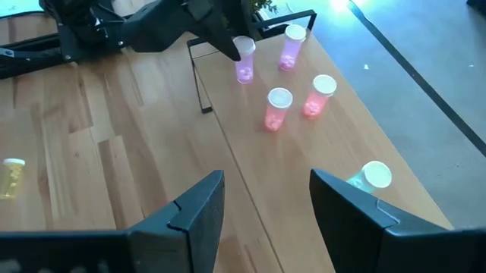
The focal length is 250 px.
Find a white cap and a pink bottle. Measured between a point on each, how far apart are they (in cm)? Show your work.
White cap: at (281, 98), depth ≈ 26.7 cm
Pink bottle: at (324, 83), depth ≈ 27.8 cm
Difference in the image plane ≈ 5.4 cm
Depth difference = 27.8 - 26.7 = 1.1 cm
Straight-line distance = sqrt(difference in the image plane^2 + depth difference^2) = sqrt(5.4^2 + 1.1^2) = 5.5 cm
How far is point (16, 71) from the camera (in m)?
0.500
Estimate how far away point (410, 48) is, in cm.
179.2
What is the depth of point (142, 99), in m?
0.498
